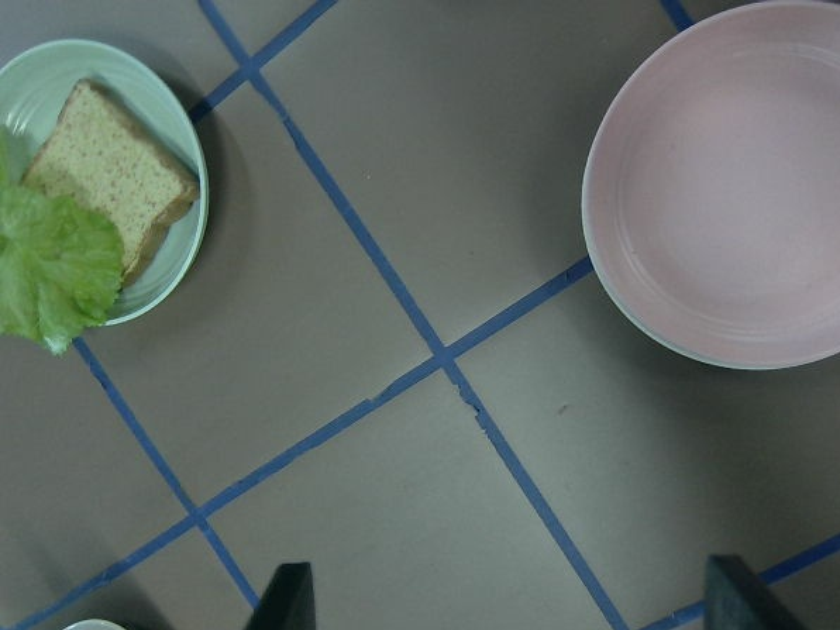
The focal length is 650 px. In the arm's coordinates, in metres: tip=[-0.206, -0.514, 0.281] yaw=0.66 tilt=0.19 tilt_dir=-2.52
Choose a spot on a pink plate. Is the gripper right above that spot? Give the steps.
Pink plate: pixel (743, 176)
Spot straight below the gripper: (558, 379)
Error right in the picture ≈ 0.112 m
Error up in the picture ≈ 0.127 m
Picture right, in the arm's axes = (cos(yaw), sin(yaw)) = (cos(0.66), sin(0.66)) = (0.790, 0.613)
Picture up, in the arm's axes = (-sin(yaw), cos(yaw)) = (-0.613, 0.790)
Move = error right * picture right + error up * picture up = 0.112 * (0.790, 0.613) + 0.127 * (-0.613, 0.790) = (0.011, 0.169) m
New position = tip + move = (-0.206, -0.514) + (0.011, 0.169) = (-0.195, -0.345) m
Length of the move = sqrt(0.011^2 + 0.169^2) = 0.169 m
Lined up (within 0.02 m)? 0.169 >= 0.02, so no
